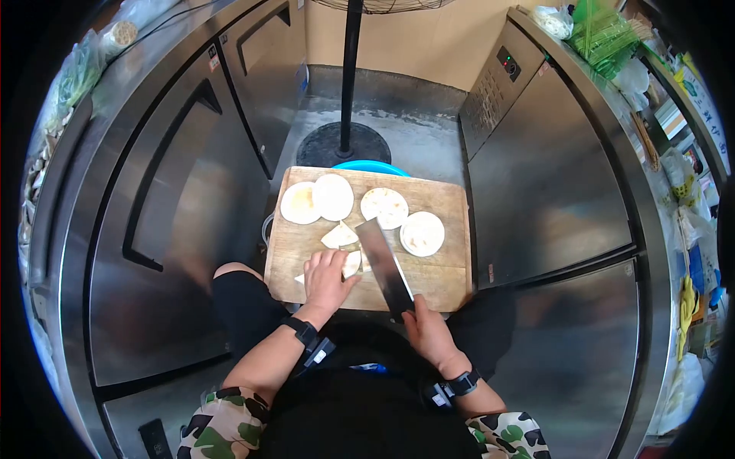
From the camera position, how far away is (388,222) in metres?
0.534

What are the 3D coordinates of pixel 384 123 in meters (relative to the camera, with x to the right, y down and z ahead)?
(0.040, -0.582, 1.136)

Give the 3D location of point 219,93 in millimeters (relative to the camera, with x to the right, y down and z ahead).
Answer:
(-302, -271, 315)

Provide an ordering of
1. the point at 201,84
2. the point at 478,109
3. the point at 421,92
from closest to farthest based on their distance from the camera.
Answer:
the point at 201,84 < the point at 478,109 < the point at 421,92

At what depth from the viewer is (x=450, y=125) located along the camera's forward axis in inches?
48.21

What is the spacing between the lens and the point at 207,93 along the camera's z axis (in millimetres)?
279

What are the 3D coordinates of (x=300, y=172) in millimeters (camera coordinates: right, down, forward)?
(-193, -159, 563)

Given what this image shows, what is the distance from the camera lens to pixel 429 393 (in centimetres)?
31.1

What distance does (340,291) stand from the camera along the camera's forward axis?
429 millimetres

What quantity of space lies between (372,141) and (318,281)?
830mm

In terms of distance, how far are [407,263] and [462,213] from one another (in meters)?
0.214

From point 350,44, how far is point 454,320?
0.722 m

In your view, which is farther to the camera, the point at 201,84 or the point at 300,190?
the point at 300,190

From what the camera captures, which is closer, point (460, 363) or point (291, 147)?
point (460, 363)

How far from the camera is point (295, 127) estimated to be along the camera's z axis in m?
1.049

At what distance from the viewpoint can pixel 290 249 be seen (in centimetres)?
50.4

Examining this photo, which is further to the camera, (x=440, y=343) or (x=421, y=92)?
(x=421, y=92)

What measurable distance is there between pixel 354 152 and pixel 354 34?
1.831 feet

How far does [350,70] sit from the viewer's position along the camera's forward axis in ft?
1.831

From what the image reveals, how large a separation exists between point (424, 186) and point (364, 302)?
332 mm

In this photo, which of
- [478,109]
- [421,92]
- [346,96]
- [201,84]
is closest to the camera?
[201,84]

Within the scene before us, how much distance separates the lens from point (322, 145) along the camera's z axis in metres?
0.984

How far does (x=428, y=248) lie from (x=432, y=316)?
204 millimetres
